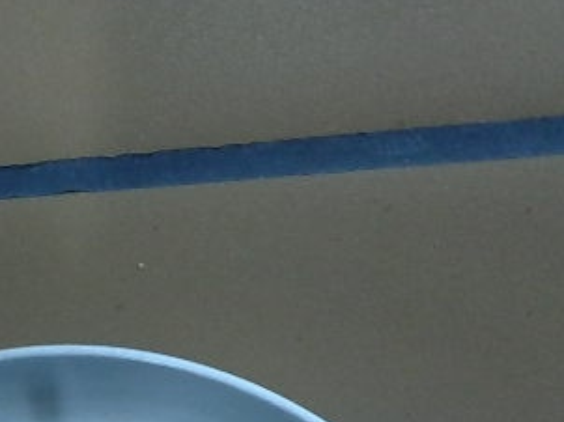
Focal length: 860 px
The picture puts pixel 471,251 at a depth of 23.0 cm.
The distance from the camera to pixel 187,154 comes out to 23.4 cm.
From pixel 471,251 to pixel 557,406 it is 4.4 cm.
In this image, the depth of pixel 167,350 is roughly 23.0 cm.
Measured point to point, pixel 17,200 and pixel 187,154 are 5.0 cm apart.
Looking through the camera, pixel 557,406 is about 22.7 cm away.
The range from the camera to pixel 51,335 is 23.1 cm.
